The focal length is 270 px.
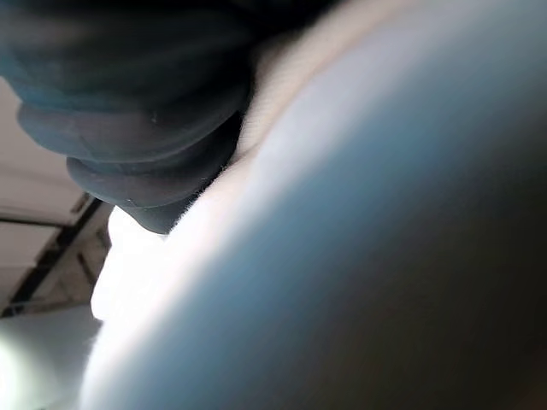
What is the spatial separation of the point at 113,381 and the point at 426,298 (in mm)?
66

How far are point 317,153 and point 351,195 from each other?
0.040ft

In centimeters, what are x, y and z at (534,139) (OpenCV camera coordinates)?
(5.3, -1.5, 5.1)

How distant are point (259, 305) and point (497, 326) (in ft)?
0.155

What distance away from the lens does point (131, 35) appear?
0.240 feet

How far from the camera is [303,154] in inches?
2.39

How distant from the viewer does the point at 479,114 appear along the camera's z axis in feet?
0.179

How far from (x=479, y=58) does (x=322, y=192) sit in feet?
0.139

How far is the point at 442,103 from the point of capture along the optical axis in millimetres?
57

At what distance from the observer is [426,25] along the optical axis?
0.197 feet

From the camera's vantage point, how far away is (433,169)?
5.6 centimetres

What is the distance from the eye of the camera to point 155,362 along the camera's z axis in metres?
0.052

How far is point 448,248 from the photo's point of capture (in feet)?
0.183

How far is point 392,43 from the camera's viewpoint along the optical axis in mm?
62

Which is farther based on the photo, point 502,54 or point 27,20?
point 27,20

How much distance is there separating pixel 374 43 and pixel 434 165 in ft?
0.104

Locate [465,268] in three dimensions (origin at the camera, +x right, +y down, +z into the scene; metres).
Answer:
(0.041, 0.010, 0.055)

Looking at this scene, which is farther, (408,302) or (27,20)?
(27,20)

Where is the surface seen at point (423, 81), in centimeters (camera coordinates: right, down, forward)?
(3.3, -2.8, 5.5)

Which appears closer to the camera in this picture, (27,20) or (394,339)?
(394,339)
